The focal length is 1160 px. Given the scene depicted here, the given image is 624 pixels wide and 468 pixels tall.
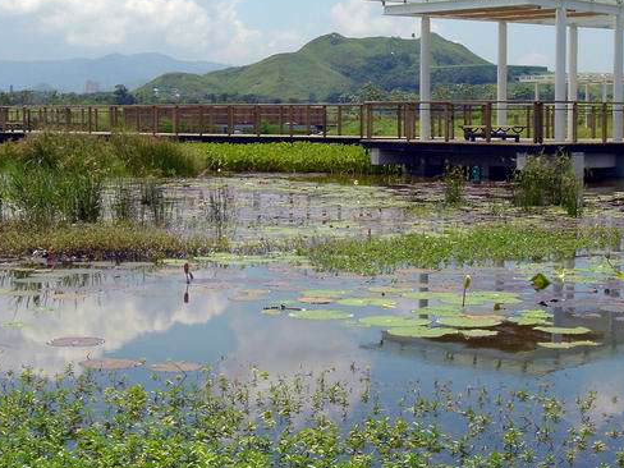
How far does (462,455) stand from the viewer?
5.56 meters

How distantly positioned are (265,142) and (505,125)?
21.9ft

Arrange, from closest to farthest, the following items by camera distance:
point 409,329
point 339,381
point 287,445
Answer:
1. point 287,445
2. point 339,381
3. point 409,329

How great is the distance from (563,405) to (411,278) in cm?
432

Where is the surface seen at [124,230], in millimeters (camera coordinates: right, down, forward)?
(-2100, -37, 13050)

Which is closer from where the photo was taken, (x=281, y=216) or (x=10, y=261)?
(x=10, y=261)

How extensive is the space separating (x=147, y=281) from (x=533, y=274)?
360 centimetres

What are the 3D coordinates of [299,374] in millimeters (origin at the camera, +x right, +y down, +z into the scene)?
(-73, 857, 7115)

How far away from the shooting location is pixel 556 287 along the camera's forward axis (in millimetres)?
10154

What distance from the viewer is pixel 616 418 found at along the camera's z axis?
615cm

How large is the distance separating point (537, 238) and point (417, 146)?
1217 centimetres

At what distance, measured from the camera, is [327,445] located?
5538 mm

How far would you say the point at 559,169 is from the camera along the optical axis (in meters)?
18.1

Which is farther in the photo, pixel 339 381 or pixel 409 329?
pixel 409 329

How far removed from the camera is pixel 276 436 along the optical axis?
5840 mm

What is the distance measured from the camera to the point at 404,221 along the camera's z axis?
15.2 metres

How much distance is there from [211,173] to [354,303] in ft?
57.7

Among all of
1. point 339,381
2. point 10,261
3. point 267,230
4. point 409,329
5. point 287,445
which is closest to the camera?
point 287,445

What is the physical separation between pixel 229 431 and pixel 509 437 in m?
1.41

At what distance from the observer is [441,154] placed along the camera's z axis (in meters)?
25.2

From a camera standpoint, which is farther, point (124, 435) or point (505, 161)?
point (505, 161)

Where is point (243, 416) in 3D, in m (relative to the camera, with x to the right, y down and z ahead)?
(-0.36, 0.97, 6.21)

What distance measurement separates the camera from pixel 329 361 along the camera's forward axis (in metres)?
7.46
